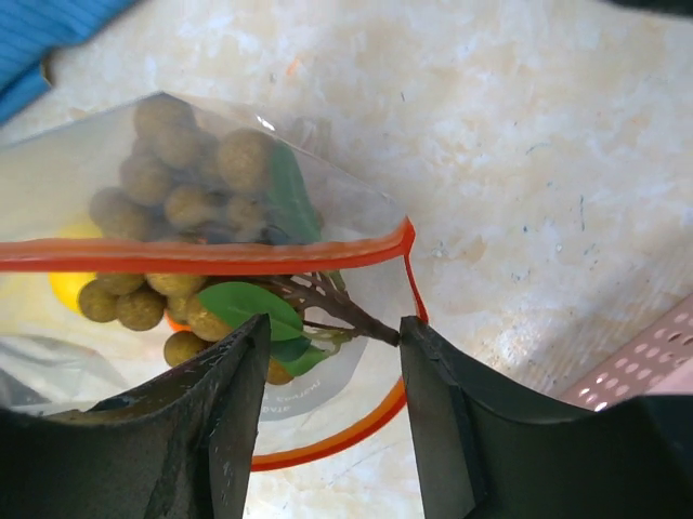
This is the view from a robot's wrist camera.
depth reading for the spot at pixel column 417, row 357: 11.6 centimetres
extra camera distance the spot at pixel column 366, row 449 compared to the spot at pixel column 250, row 415: 20.7 centimetres
the spot at pixel column 615, row 75 depth estimate: 28.7 centimetres
